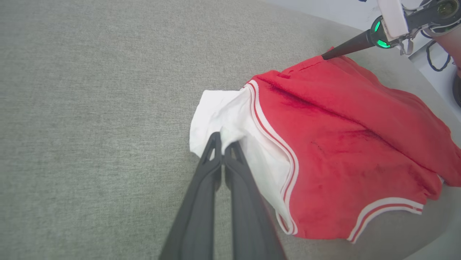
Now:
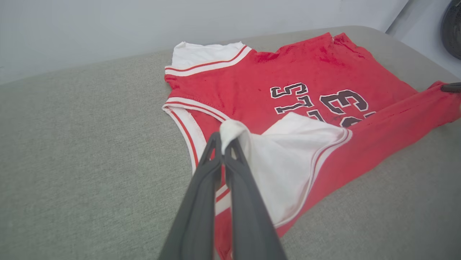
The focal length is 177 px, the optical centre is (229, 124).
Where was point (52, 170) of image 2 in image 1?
[38, 31]
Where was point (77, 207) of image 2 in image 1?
[50, 65]
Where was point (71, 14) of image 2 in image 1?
out of view
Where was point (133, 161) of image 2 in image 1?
[117, 49]
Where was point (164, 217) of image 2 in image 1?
[129, 101]
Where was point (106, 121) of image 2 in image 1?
[105, 11]
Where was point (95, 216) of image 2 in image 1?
[64, 78]
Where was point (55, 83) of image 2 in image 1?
out of view
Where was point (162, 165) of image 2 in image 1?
[145, 61]
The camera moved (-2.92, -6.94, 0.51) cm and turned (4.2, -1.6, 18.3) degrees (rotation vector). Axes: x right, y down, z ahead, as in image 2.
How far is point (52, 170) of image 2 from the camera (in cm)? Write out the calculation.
In image 1: (38, 31)
Lens distortion: too large to triangulate
Estimated depth ≈ 18.5 cm
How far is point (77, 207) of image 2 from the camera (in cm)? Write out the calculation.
In image 1: (50, 65)
Lens distortion: too large to triangulate
Estimated depth ≈ 16.6 cm
